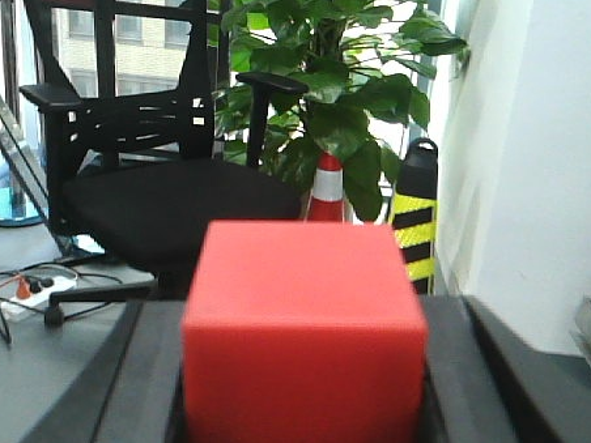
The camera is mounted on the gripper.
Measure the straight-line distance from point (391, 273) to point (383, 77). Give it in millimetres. Approximately 1811 mm.
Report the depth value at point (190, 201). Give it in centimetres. Approximately 152.3 cm.
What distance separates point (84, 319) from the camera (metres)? Approximately 1.902 m.
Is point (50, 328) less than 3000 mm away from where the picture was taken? Yes.
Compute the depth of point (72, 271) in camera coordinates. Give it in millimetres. Approximately 2120 mm.
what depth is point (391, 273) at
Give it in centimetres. Approximately 9.5 cm.
